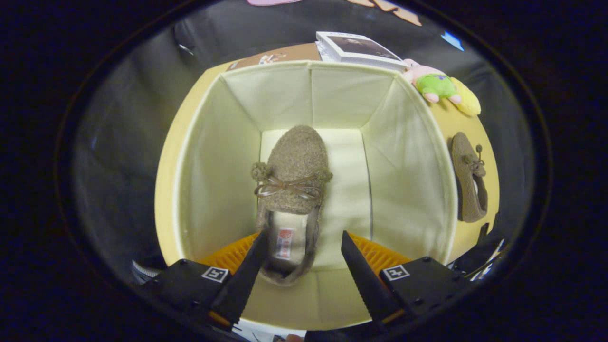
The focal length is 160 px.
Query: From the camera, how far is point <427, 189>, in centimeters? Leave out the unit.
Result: 10.4
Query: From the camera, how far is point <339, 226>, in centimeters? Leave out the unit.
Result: 21.4
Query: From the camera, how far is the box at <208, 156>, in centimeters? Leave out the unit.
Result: 11.8
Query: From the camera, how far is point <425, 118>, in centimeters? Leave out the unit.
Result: 9.6
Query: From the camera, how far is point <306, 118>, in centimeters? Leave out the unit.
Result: 22.1
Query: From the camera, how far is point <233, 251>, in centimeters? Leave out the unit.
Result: 9.9
